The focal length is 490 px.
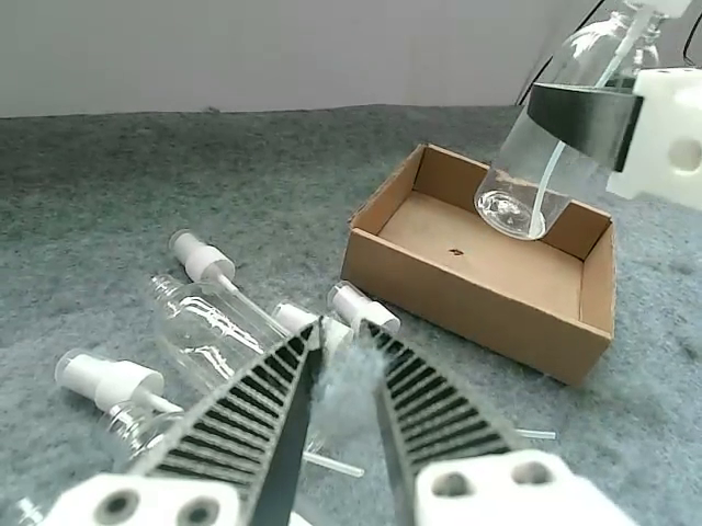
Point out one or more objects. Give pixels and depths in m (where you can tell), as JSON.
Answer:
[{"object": "clear bottle", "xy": [208, 330]}, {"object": "box", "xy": [461, 297], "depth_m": 0.278}]

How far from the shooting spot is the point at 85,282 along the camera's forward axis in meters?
0.266

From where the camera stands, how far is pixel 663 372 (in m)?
0.307

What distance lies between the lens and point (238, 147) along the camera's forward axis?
0.413m

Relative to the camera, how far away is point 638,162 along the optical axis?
15.6 centimetres

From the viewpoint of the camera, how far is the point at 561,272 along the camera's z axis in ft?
1.204

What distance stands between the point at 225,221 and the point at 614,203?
0.377m

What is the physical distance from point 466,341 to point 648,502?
0.115 m

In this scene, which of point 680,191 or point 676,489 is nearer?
point 680,191

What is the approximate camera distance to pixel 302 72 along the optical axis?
472mm

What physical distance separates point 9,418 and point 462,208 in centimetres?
32.8

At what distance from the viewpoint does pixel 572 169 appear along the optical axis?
0.684 ft

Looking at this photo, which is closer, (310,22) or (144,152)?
(144,152)

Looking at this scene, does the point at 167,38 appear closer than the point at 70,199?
No

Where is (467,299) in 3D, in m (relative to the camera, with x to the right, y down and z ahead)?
(0.065, 0.022, 0.276)

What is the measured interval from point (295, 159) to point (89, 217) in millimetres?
172

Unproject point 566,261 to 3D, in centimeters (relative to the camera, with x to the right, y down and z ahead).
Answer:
(16.5, 0.0, 38.0)

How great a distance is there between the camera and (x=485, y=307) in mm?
275
